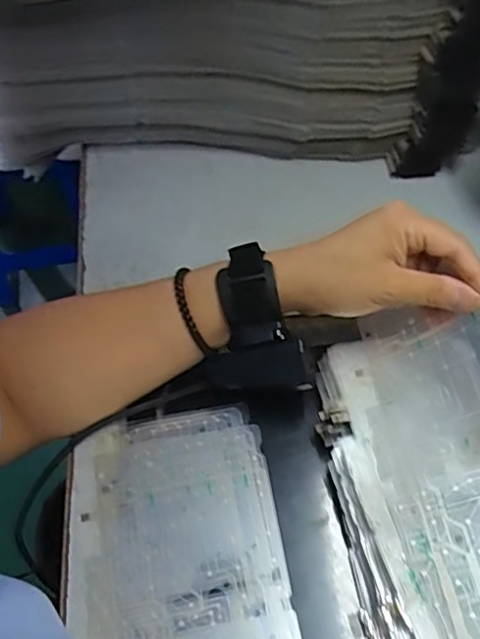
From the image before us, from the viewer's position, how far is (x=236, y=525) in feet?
1.140

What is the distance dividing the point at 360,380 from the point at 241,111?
0.285 m

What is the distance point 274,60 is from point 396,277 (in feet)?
0.815

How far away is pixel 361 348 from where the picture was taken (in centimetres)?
38.9

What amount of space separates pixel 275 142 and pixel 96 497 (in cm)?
36.0

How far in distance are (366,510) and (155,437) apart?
15.7cm

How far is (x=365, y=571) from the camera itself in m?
0.313

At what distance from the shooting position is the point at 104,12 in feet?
1.635

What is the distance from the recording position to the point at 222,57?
51.2 centimetres

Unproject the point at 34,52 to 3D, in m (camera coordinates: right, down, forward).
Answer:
(-0.161, -0.205, 0.527)

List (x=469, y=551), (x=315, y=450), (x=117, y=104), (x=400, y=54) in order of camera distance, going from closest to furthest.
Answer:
1. (x=469, y=551)
2. (x=315, y=450)
3. (x=400, y=54)
4. (x=117, y=104)

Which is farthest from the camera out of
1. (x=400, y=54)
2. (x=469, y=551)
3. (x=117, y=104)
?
(x=117, y=104)

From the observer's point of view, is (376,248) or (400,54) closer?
(376,248)

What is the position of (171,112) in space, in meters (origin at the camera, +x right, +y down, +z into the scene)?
(-0.056, -0.172, 0.548)

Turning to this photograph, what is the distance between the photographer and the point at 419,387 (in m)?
0.353

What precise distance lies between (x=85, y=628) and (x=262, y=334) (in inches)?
8.46

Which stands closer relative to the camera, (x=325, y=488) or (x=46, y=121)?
(x=325, y=488)

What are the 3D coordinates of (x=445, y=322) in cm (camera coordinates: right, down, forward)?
(13.5, 0.4, 36.3)

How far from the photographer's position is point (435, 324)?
36.7 centimetres

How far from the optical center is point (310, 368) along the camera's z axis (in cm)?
37.4

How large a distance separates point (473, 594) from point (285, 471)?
14.6 centimetres

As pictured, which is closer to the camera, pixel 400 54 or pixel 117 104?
pixel 400 54

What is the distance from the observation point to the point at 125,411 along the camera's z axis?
15.58 inches
